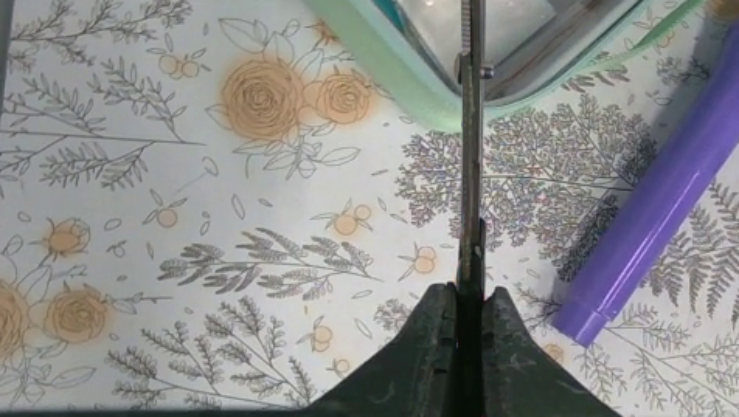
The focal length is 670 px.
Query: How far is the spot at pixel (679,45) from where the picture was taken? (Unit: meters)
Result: 0.374 m.
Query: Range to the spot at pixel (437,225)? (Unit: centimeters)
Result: 36.8 cm.
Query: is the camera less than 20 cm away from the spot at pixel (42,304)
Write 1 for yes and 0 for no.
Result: 0
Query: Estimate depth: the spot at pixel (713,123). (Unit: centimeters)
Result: 34.3 cm.
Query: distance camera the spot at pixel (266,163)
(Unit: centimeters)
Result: 35.9 cm.
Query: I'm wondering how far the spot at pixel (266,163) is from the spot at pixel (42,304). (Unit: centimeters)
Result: 12.8 cm.
